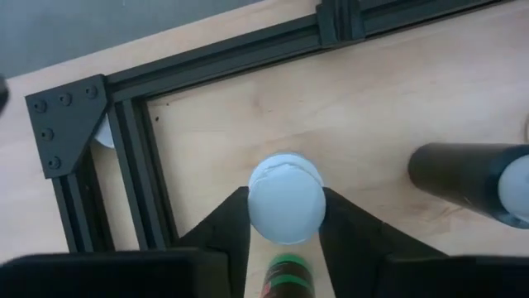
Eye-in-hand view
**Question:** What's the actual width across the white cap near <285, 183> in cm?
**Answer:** Around 2.5 cm

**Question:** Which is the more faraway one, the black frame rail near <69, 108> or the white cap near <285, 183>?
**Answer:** The black frame rail

